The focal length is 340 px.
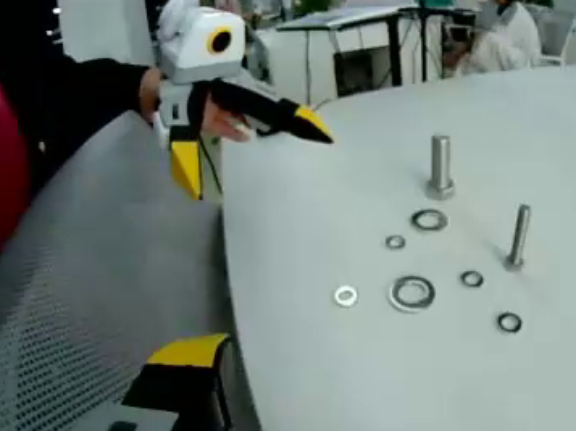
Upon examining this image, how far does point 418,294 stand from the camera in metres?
0.242

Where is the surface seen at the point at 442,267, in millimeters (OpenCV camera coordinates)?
(124, 44, 257)

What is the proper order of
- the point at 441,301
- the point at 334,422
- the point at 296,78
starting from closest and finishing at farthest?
the point at 334,422 < the point at 441,301 < the point at 296,78

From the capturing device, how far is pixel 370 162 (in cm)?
42.4

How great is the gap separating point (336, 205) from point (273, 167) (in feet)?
0.454

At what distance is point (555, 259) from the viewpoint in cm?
22.2

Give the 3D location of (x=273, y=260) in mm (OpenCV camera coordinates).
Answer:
(-14, 41, 315)

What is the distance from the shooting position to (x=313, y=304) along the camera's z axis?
26.2 cm

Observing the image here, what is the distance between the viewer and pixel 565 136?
0.378 metres

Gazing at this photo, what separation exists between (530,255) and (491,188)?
0.364 ft

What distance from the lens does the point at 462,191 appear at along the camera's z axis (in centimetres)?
33.1

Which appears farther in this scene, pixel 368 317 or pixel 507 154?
pixel 507 154

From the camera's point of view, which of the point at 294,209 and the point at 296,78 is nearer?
the point at 294,209

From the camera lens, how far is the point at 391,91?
656 millimetres

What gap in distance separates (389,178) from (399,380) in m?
0.249

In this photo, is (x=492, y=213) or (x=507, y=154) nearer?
(x=492, y=213)

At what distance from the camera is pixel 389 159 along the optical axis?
1.378ft

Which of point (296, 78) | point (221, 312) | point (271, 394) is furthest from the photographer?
point (296, 78)

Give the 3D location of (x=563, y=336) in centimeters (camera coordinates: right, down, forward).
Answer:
(18.1, 9.0, 16.8)

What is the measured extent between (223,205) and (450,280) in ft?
0.898

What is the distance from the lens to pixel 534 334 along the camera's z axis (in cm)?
18.0

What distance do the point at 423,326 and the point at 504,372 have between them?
0.217 feet

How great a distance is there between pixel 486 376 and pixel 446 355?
0.102ft
